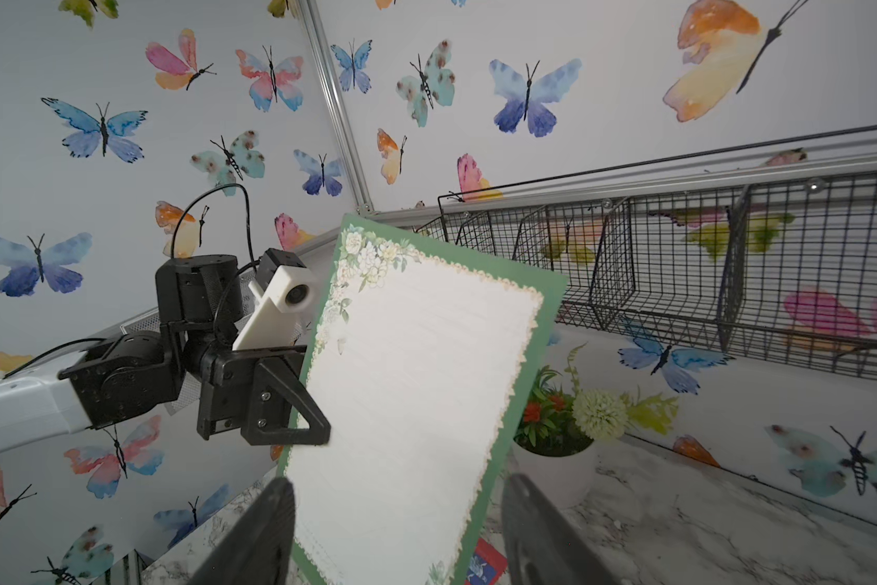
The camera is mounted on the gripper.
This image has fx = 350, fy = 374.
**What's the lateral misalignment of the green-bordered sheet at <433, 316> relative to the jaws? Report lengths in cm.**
2.4 cm right

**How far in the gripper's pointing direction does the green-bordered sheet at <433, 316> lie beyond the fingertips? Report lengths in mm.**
112 mm

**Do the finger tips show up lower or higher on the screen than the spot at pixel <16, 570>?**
higher

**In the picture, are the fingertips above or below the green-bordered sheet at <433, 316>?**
below

